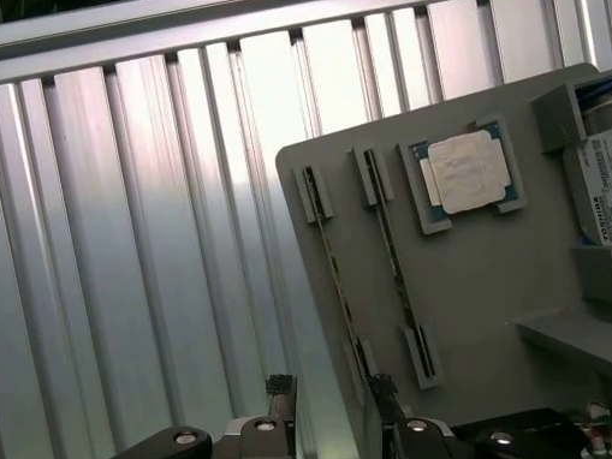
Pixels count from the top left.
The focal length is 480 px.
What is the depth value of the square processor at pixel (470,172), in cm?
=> 27.8
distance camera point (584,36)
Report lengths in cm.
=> 30.3
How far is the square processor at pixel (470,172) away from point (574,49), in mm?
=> 110
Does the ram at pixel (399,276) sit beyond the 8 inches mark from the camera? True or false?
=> true
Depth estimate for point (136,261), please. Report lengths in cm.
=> 29.7
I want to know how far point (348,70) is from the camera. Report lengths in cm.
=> 30.1
